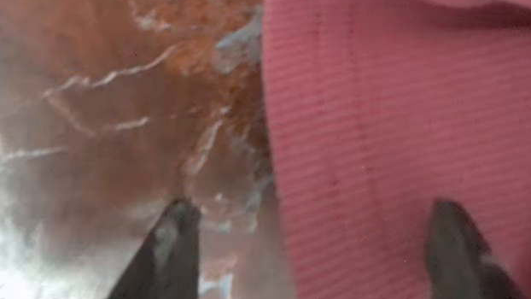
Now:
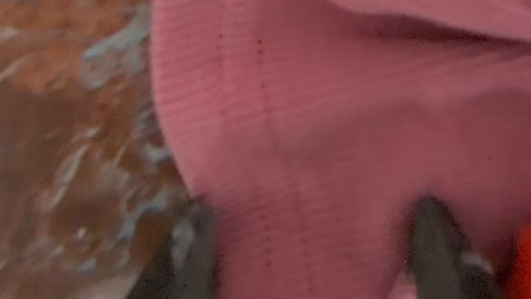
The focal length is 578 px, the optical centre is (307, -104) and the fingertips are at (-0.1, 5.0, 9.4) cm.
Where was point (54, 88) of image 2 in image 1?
[195, 71]
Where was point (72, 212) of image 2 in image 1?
[211, 177]
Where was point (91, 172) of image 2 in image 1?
[225, 144]
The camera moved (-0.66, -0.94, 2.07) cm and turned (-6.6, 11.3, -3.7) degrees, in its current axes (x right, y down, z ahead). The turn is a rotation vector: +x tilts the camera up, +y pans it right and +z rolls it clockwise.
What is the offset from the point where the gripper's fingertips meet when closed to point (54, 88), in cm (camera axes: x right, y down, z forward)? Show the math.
In image 1: (195, 71)
Lens distortion: small
Corrected for the turn = (195, 71) rotated by (6.6, -11.3, 3.7) degrees = (66, -3)
Shift in y = -3 − 88 = -91 px
Pixels from centre = -3 − (-104) = 101 px
Depth = (focal length × move down − pixels from centre × move ahead) / shift = (578 × (-0.94) − 101 × 2.07) / (-91) = (-543.32 − 209.07) / (-91) = -752.39 / (-91) = 8.3 cm
Right of the camera = (x − centre x) × depth / focal length = (54 − 307) × 8.3 / 578 = -3.6 cm
Down from the camera = (y − centre y) × depth / focal length = (88 − (-104)) × 8.3 / 578 = 2.8 cm
From the fingertips = (right, down, depth) − fingertips = (-3.6, 2.8, 8.3) − (-0.1, 5.0, 9.4) = (-3.5, -2.2, -1.1) cm
Is that point where the fingertips would close? no
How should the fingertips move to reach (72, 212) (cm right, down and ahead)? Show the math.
In image 1: (211, 177)
Lens distortion: small
Corrected for the turn = (211, 177) rotated by (6.6, -11.3, 3.7) degrees = (80, 101)
Shift in y = 101 − 212 = -111 px
Pixels from centre = 101 − (-104) = 205 px
Depth = (focal length × move down − pixels from centre × move ahead) / shift = (578 × (-0.94) − 205 × 2.07) / (-111) = (-543.32 − 424.35) / (-111) = -967.67 / (-111) = 8.7 cm
Right of the camera ≈ -3.5 cm
Down from the camera ≈ 4.5 cm
From the fingertips = (right, down, depth) − fingertips = (-3.5, 4.5, 8.7) − (-0.1, 5.0, 9.4) = (-3.4, -0.5, -0.7) cm
Is that point where the fingertips would close? maybe
